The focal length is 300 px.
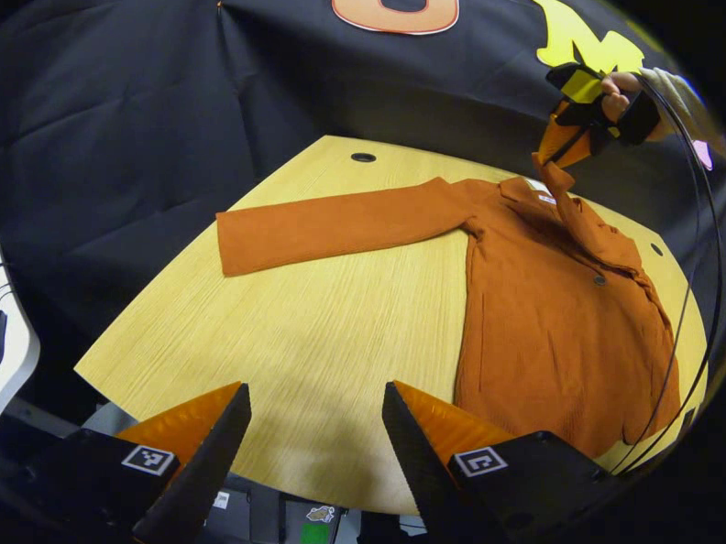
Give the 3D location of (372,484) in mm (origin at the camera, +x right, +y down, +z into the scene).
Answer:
(14, 174, 161)

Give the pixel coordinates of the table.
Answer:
[290, 338]

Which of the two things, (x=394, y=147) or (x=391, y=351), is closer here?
(x=391, y=351)

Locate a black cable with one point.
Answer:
(720, 268)

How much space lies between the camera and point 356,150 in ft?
2.04

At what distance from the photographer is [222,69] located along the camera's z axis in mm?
485

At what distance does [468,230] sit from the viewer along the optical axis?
0.41 meters

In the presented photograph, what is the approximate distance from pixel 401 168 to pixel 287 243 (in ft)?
1.14

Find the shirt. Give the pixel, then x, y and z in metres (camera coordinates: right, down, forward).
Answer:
(555,329), at (0.227, 0.074, 0.283)

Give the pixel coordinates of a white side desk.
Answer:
[1,375]

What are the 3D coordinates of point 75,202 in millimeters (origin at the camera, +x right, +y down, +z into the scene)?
(-615, -174, 388)

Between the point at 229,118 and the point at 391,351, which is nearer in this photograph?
the point at 391,351

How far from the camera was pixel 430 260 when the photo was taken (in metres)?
0.36

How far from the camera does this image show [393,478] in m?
0.17

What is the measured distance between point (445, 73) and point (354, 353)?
24.56 inches

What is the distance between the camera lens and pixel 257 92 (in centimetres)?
57.9

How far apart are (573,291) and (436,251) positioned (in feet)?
0.69

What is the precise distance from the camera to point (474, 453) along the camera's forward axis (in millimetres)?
72

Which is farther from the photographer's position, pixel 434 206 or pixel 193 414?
pixel 434 206

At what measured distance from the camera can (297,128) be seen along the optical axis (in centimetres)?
68.7

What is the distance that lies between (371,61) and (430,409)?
2.271 ft
